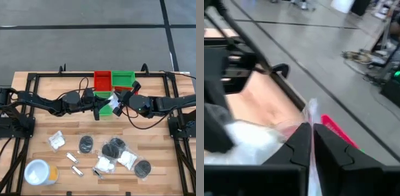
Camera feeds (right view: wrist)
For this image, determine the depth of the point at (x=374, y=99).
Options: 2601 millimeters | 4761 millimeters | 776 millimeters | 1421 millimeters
2601 millimeters
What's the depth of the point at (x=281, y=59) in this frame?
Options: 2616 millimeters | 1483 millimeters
2616 millimeters
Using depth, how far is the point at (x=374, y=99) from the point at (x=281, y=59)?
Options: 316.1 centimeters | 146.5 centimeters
146.5 centimeters
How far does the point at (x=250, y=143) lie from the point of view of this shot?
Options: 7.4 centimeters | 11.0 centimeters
11.0 centimeters
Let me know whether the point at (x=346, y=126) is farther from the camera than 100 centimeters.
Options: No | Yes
Yes
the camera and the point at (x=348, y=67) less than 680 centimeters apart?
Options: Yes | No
Yes
